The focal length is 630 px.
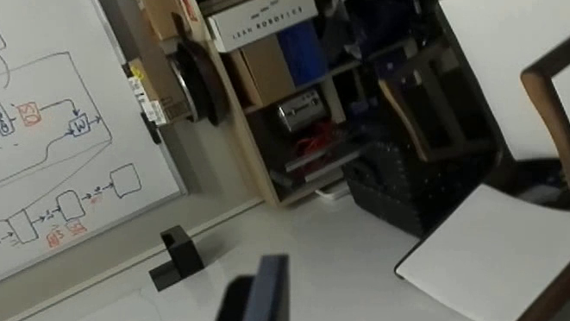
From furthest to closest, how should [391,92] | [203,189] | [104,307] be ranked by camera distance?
1. [203,189]
2. [104,307]
3. [391,92]

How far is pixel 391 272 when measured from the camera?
166.6cm

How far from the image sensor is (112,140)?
8.314ft

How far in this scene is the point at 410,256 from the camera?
5.001ft

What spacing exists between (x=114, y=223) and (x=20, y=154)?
1.396ft

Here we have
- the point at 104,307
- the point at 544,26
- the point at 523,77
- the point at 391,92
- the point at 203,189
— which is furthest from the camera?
the point at 203,189

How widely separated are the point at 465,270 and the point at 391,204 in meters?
0.50

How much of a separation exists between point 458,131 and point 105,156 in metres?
1.44

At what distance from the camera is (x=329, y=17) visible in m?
2.45

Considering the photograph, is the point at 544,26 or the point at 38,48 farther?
the point at 38,48

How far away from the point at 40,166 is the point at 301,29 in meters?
1.10

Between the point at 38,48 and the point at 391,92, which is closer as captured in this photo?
the point at 391,92

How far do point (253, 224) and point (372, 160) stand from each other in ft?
2.64

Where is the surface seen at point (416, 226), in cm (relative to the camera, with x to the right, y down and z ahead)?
(36.5, 18.4, 173.3)

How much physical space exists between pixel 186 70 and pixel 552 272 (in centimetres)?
159.8

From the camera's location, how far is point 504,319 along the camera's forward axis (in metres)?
1.16

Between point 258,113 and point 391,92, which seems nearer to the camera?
point 391,92

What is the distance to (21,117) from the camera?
7.919 ft

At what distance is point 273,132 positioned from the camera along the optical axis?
2.57 meters

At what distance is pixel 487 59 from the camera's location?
60.03 inches

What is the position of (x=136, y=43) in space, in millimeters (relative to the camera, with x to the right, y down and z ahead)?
(-557, -440, 2506)

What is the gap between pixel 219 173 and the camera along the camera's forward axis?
2694mm

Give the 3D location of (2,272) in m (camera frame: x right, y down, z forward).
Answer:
(-1.057, 0.424, 2.461)
